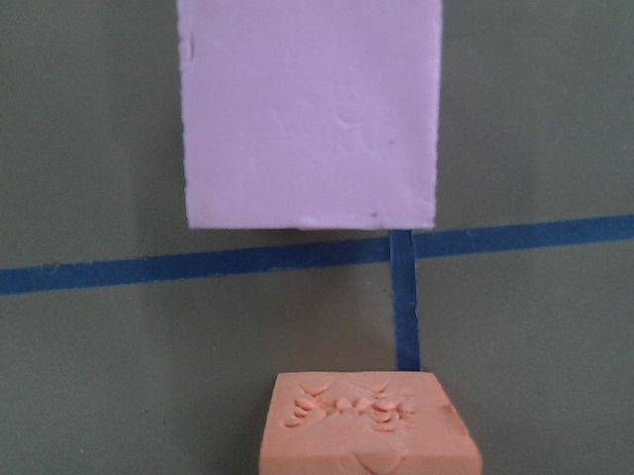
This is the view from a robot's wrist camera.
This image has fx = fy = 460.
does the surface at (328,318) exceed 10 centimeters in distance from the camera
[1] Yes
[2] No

[1]

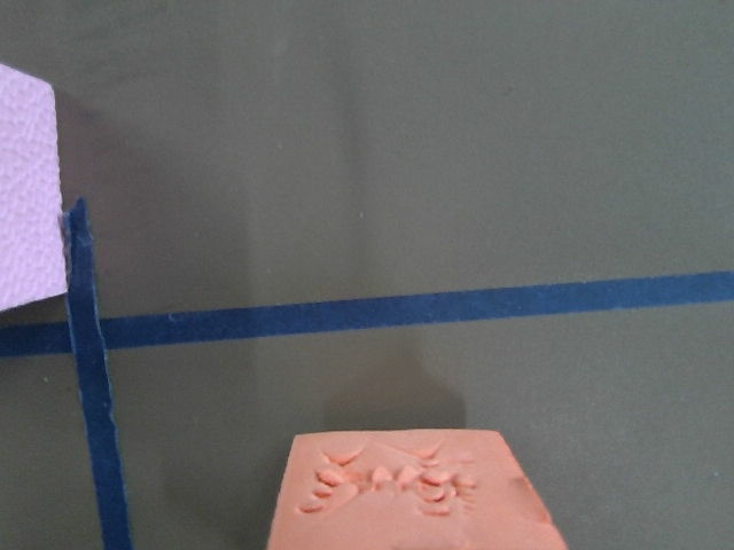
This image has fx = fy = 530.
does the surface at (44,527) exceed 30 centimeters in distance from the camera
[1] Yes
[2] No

[2]

